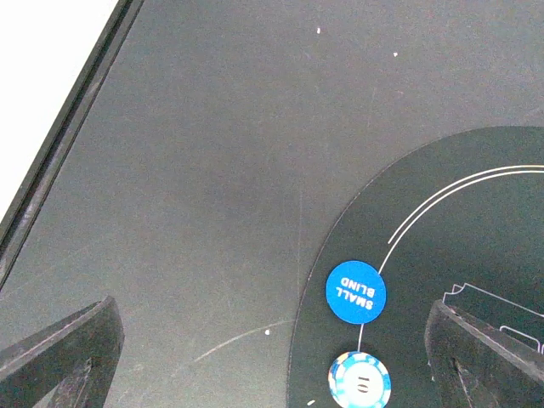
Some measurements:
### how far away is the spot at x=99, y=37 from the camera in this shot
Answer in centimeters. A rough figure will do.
It's roughly 34 cm from the lens.

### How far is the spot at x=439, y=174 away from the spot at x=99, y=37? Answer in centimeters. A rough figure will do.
Close to 36 cm.

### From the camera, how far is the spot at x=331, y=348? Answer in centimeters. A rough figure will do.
Roughly 25 cm.

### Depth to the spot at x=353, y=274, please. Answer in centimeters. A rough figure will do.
Close to 26 cm.

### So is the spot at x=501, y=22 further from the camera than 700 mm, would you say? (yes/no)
No

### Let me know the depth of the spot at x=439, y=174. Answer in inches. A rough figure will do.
I'd estimate 12 in.

